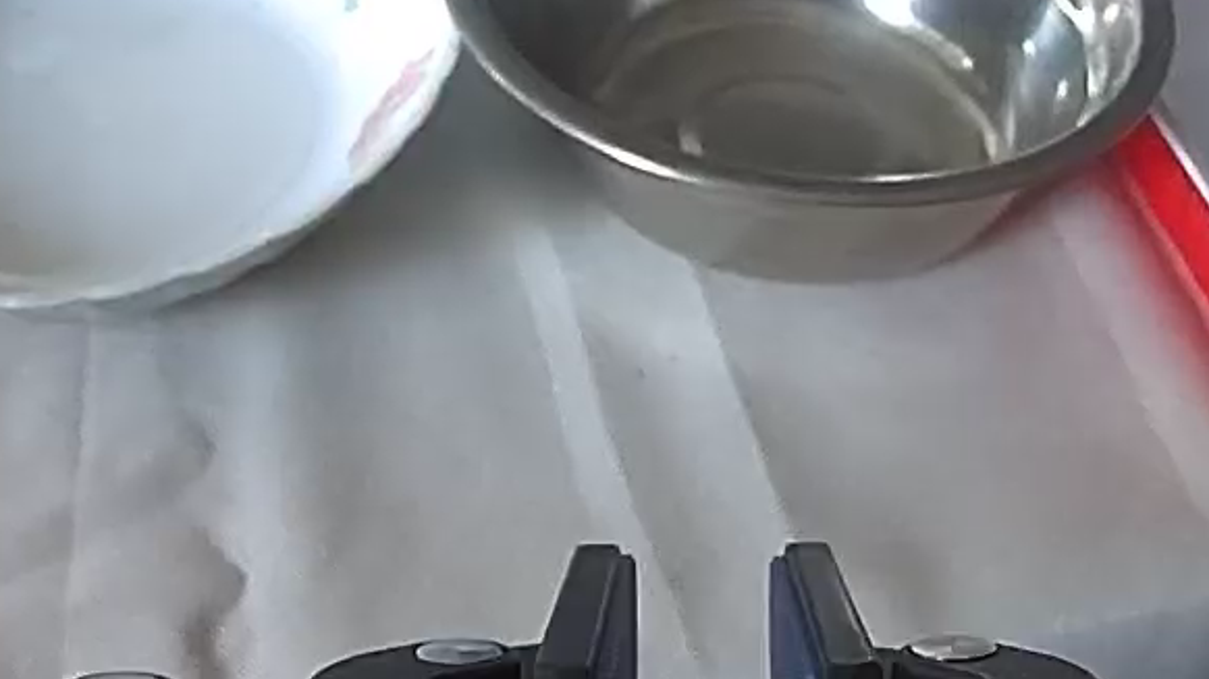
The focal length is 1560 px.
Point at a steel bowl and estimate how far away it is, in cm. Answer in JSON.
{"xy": [817, 30], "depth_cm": 43.2}
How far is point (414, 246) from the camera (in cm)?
36.0
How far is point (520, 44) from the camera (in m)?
0.373
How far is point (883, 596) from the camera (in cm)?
29.6
